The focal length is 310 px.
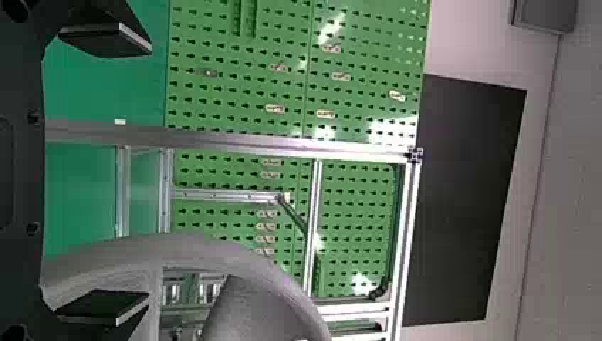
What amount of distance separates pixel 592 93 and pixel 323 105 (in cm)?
134.6

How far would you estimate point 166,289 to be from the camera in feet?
3.22

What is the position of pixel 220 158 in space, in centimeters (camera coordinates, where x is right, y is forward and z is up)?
(-29.0, 111.8, 5.2)

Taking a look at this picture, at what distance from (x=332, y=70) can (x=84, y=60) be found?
2.858 feet

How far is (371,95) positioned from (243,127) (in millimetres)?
525

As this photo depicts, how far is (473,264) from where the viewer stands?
5.142ft

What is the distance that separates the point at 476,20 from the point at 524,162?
77.2 cm

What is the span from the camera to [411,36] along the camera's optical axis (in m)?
1.24

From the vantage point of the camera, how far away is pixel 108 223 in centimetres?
60.7

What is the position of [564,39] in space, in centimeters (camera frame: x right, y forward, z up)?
(136.0, 156.6, 68.7)

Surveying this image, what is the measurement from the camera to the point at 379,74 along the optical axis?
123.1 cm

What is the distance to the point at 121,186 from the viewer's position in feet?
2.08

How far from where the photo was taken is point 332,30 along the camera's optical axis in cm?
116.7

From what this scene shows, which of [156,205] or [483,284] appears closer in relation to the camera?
[156,205]

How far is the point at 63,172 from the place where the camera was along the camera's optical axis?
1.409 ft

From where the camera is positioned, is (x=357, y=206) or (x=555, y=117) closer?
(x=357, y=206)

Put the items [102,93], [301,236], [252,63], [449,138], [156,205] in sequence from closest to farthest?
1. [102,93]
2. [156,205]
3. [252,63]
4. [301,236]
5. [449,138]

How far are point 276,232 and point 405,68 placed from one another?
84.5 cm

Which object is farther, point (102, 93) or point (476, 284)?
point (476, 284)

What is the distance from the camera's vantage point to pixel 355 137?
1.24 m

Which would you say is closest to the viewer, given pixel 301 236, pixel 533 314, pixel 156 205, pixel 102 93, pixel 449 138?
pixel 102 93

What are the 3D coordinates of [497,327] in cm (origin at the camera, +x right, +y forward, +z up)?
(110.5, 169.8, -86.6)

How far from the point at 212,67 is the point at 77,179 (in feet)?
2.35
